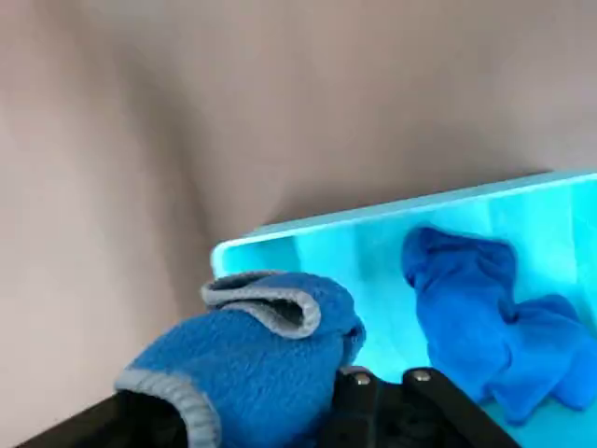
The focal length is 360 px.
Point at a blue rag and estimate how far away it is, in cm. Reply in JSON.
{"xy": [245, 371], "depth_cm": 9.6}
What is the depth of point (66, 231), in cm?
39.8
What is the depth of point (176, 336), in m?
0.104
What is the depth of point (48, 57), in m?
0.362
